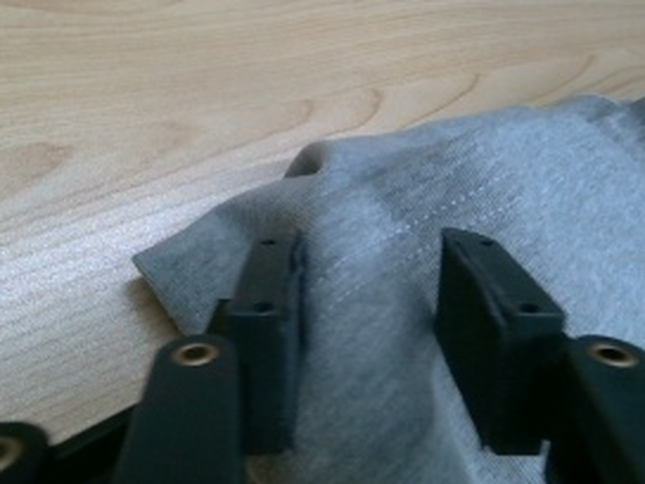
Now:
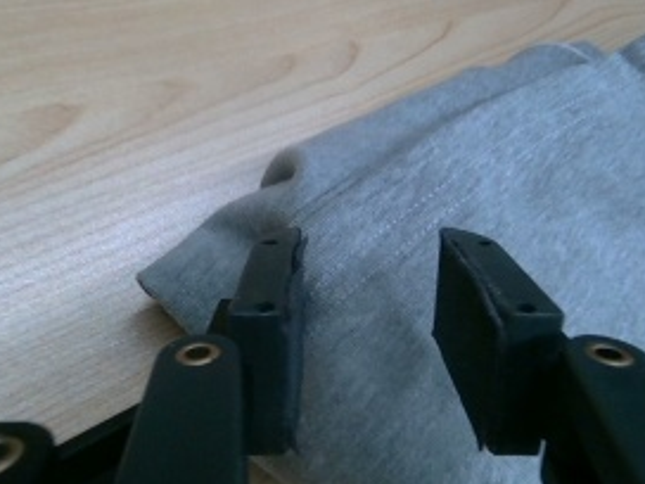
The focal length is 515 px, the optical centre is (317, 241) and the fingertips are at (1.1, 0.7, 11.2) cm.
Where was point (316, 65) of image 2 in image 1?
[337, 112]
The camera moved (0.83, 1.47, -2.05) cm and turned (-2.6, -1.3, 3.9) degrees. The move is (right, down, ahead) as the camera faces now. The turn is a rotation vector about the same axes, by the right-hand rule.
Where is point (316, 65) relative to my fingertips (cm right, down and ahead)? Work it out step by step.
In image 1: (337, 112)
Lens distortion: small
With the camera's turn undone = (337, 112) rotated by (2.6, 1.3, -3.9) degrees = (339, 85)
Parallax in x = 339 - 316 = 23 px
Pixels from centre = 339 - 317 = 22 px
Depth = (focal length * move right - pixels from centre * move ahead) / parallax = (515 * 0.83 - 22 * (-2.05)) / 23 = (427.45 - (-45.1)) / 23 = 472.55 / 23 = 20.5 cm
Right of the camera = (x - centre x) * depth / focal length = (316 - 317) * 20.5 / 515 = 0.0 cm
Down from the camera = (y - centre y) * depth / focal length = (65 - 241) * 20.5 / 515 = -7.0 cm
Offset = (right, down, depth) - fingertips = (0.0, -7.0, 20.5) - (1.1, 0.7, 11.2) = (-1.1, -7.7, 9.3) cm
Would closing now pinch that exact spot? no
